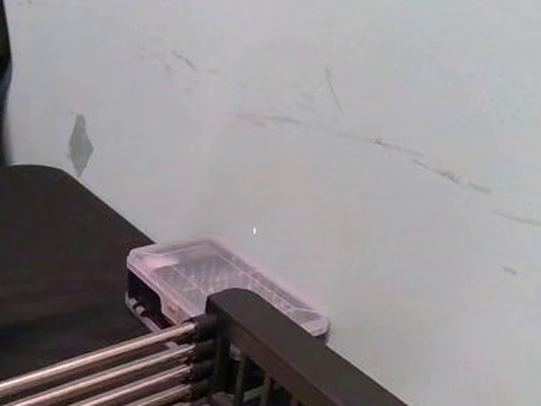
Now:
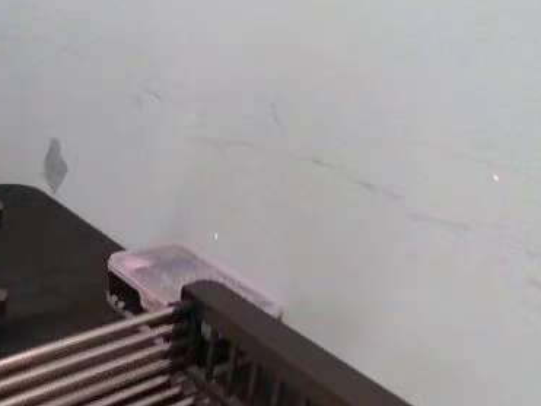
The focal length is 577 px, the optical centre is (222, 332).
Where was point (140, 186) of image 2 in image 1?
[169, 169]
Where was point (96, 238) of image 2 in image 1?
[121, 228]
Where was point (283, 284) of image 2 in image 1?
[331, 292]
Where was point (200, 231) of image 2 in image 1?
[234, 224]
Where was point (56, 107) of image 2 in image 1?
[81, 79]
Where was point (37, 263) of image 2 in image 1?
[51, 256]
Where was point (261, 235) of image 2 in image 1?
[307, 233]
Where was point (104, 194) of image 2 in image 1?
[130, 179]
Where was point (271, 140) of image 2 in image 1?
[323, 116]
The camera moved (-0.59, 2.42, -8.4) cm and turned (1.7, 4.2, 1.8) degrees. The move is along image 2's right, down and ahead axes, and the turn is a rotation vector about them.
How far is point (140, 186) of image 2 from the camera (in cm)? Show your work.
Match in image 1: (169, 169)
Lens distortion: small
Corrected for the turn = (169, 169) rotated by (-1.7, -4.2, -1.8) degrees = (122, 188)
Shift in x = 122 − 140 = -18 px
Pixels from centre = 122 − 222 = -100 px
Depth = (focal length × move right − pixels from centre × move ahead) ÷ shift = (577 × (-0.59) − (-100) × (-8.4)) ÷ (-18) = (-340.43 − 840) ÷ (-18) = -1180.43 ÷ (-18) = 65.6 cm
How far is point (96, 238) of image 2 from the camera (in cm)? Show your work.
Match in image 1: (121, 228)
Lens distortion: small
Corrected for the turn = (121, 228) rotated by (-1.7, -4.2, -1.8) degrees = (74, 248)
Shift in x = 74 − 96 = -22 px
Pixels from centre = 74 − 222 = -148 px
Depth = (focal length × move right − pixels from centre × move ahead) ÷ shift = (577 × (-0.59) − (-148) × (-8.4)) ÷ (-22) = (-340.43 − 1243.2) ÷ (-22) = -1583.63 ÷ (-22) = 72.0 cm
